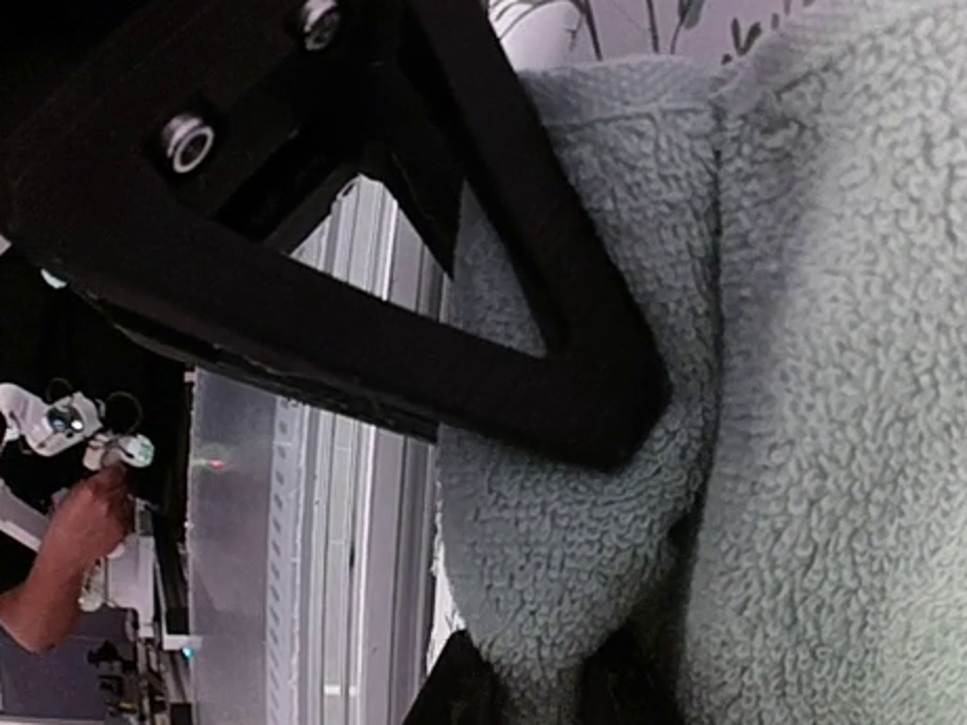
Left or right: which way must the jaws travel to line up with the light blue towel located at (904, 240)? right
